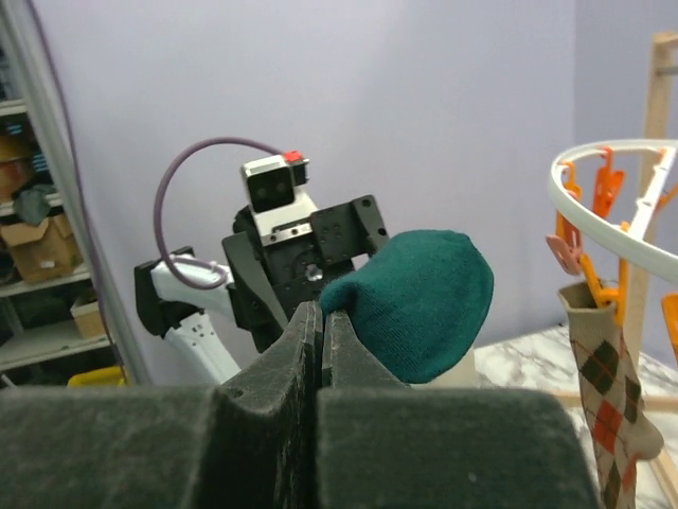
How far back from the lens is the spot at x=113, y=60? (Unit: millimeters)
Its depth is about 712 mm.

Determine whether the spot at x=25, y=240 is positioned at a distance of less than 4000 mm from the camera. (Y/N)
Y

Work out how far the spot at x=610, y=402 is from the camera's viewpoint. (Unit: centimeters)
Depth: 34 cm.

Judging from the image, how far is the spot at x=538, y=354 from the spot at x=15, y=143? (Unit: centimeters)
Estimated: 246 cm.

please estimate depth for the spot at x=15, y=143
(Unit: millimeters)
The spot at x=15, y=143 sits about 2024 mm away.

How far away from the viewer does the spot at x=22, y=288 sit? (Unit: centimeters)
Approximately 208 cm.

